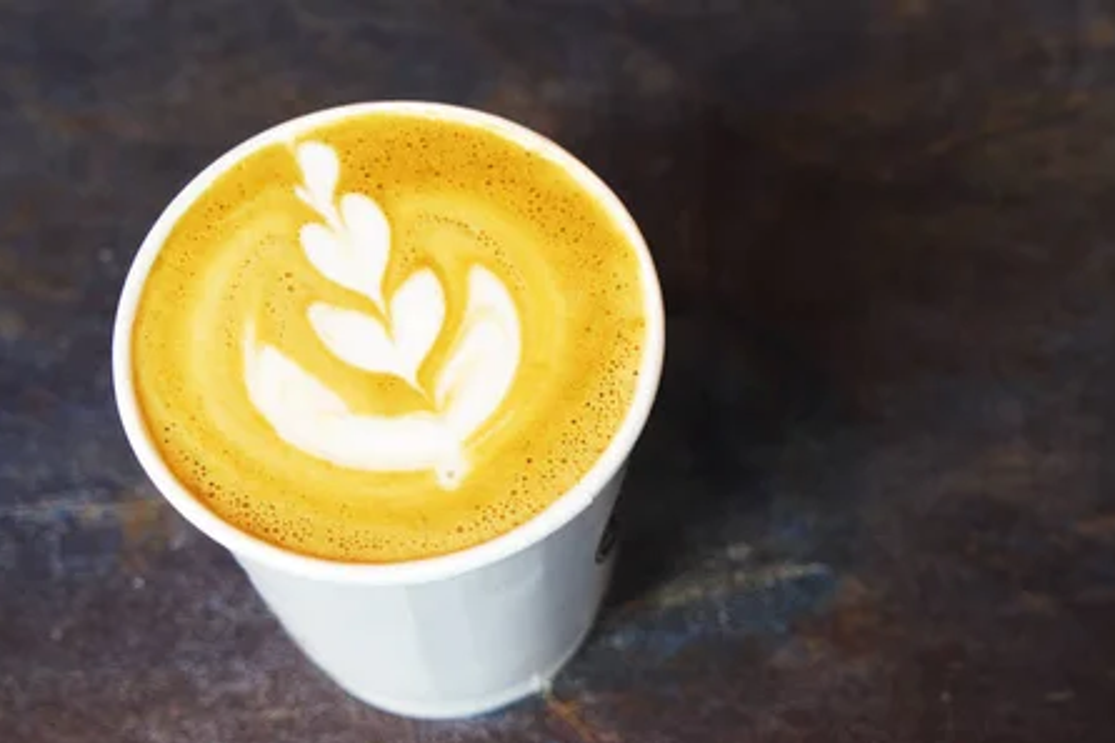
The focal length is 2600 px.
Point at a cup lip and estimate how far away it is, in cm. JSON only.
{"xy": [433, 561], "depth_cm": 38.7}
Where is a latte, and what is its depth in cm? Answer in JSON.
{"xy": [391, 333], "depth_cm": 40.8}
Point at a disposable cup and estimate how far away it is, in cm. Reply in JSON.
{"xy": [453, 594], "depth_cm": 40.1}
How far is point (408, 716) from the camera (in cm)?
47.1
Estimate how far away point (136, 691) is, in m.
0.470
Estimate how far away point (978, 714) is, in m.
0.472
